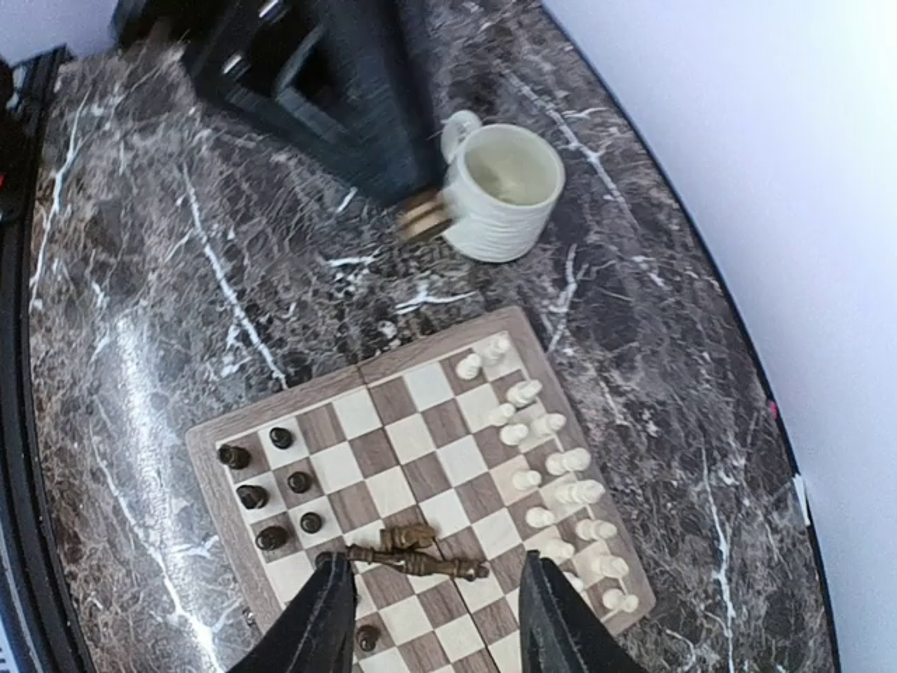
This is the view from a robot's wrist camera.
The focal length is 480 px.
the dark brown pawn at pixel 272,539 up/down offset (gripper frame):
145 mm down
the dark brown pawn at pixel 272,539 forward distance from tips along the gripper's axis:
129 mm
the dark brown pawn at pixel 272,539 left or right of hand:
left
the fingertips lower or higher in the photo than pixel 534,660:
higher
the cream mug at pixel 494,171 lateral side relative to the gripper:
right
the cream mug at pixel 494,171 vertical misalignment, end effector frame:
44 mm up
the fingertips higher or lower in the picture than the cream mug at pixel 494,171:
lower
